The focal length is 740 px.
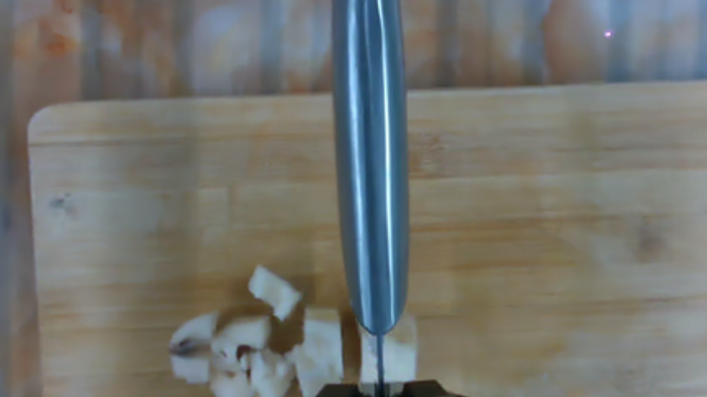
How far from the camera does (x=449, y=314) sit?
0.325 m

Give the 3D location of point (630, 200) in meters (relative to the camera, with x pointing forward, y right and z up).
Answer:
(0.322, 0.123, -0.001)

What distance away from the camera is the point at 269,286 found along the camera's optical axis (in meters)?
0.318

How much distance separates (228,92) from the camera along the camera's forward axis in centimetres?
34.2

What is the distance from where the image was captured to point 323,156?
0.326m

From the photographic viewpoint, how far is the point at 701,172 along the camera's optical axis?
1.055ft

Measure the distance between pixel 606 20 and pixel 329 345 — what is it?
0.635ft

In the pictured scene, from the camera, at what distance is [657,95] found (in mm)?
322

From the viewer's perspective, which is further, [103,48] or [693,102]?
[103,48]

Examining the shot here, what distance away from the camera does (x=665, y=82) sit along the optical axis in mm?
337

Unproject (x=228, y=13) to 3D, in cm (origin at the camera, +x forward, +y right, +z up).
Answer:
(34.1, -5.7, 8.4)

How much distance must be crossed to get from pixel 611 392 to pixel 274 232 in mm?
166

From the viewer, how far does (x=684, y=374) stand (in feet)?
1.062

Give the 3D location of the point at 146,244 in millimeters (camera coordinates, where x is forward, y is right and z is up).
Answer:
(328, -90, -20)

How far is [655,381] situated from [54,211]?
274mm

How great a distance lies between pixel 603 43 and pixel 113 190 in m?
0.230

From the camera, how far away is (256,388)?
12.27 inches

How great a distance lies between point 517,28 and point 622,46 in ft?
0.162

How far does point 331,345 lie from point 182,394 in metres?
0.074
